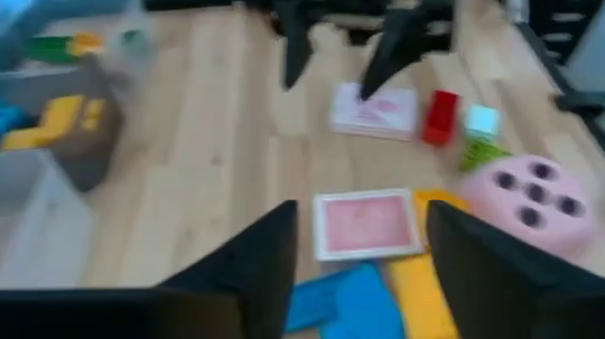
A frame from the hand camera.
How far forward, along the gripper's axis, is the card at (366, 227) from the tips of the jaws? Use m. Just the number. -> 0.19
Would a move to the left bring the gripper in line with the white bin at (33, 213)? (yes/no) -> Yes.
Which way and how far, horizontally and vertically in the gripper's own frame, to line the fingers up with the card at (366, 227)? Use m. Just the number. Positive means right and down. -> (0.02, 0.12)
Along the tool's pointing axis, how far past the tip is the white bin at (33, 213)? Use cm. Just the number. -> 15
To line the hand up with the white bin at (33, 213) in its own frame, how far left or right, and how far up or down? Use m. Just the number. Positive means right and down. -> (-0.24, 0.08)
